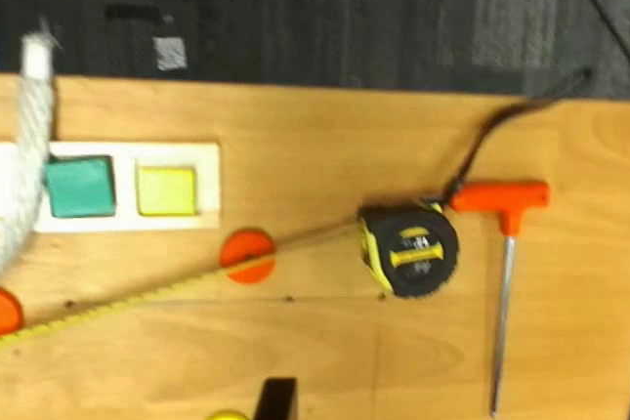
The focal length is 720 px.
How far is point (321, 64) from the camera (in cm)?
131.6
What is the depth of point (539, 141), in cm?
50.9
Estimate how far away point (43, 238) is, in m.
0.452
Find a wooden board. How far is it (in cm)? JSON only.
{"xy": [87, 402], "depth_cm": 49.4}
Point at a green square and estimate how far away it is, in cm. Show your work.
Position in the image: (78, 176)
Opposite edges: (47, 188), (112, 186)
Apparent span = sqrt((112 - 47)^2 + (188 - 186)^2) = 65 px
Real span: about 3.7 cm
Distance from the camera = focal length * real span / apparent span = 720 * 3.7 / 65 = 41.0 cm
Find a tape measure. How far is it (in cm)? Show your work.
Position in the image: (408, 231)
Opposite edges: (363, 254), (458, 247)
Apparent span = sqrt((458 - 363)^2 + (254 - 247)^2) = 95 px
Real span: about 6.5 cm
Distance from the camera = focal length * real span / apparent span = 720 * 6.5 / 95 = 49.3 cm
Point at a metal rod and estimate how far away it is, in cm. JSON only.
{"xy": [508, 254], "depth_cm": 52.4}
